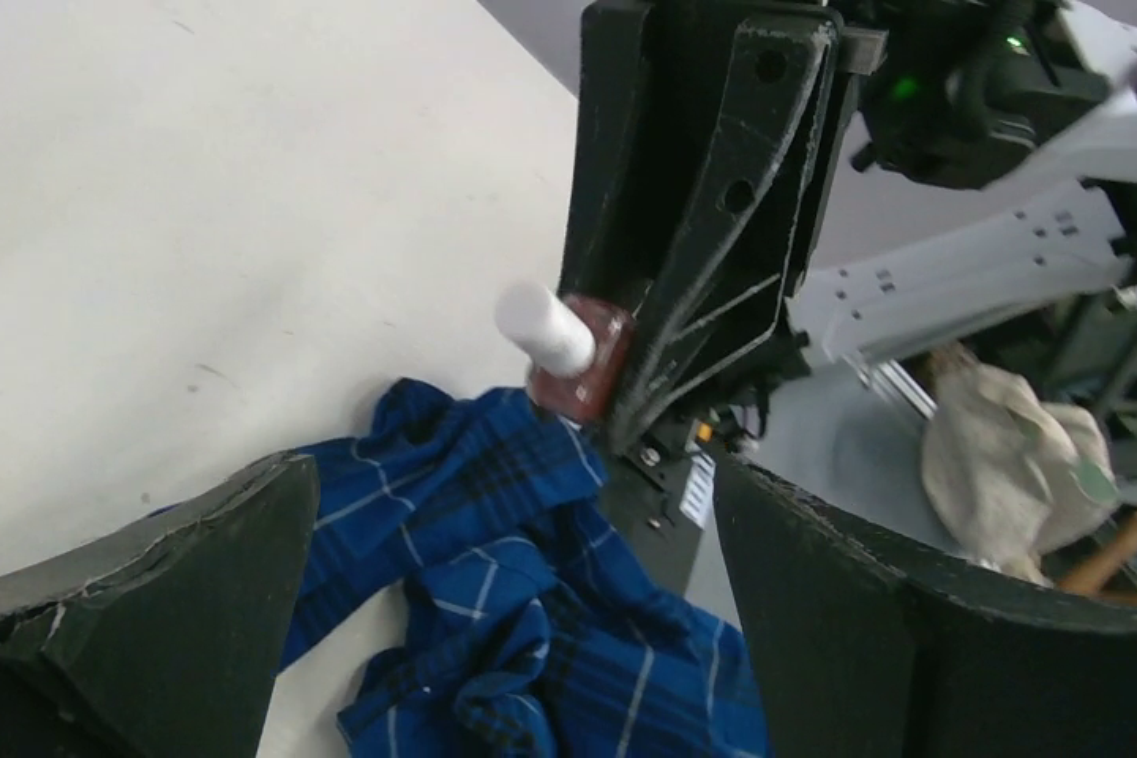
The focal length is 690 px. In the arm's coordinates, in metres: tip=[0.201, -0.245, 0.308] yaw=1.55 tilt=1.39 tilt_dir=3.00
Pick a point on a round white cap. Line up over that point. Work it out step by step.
Round white cap: pixel (540, 324)
Going straight down, the gripper lands at: (223, 628)
Offset right in the image ≈ 0.002 m
Offset up in the image ≈ 0.034 m
Image right, in the arm's axes = (cos(yaw), sin(yaw)) = (cos(1.55), sin(1.55)) = (0.021, 1.000)
Image up, in the arm's axes = (-sin(yaw), cos(yaw)) = (-1.000, 0.021)
Move = offset right × image right + offset up × image up = 0.002 × (0.021, 1.000) + 0.034 × (-1.000, 0.021) = (-0.034, 0.003) m
New position = tip + move = (0.201, -0.245) + (-0.034, 0.003) = (0.167, -0.242) m
Length of the move = √((-0.034)² + 0.003²) = 0.034 m
Already lined up (within 0.02 m)? 0.034 ≥ 0.02, so no
